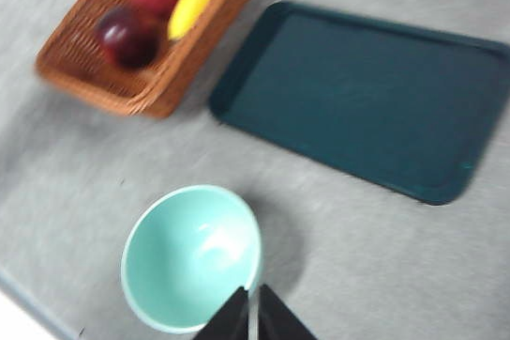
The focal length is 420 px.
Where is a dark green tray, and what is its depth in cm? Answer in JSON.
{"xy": [369, 95], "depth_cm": 39.8}
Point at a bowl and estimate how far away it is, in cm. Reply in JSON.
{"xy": [193, 256], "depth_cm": 39.3}
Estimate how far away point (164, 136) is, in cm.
46.7
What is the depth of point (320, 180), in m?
0.39
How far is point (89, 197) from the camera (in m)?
0.47
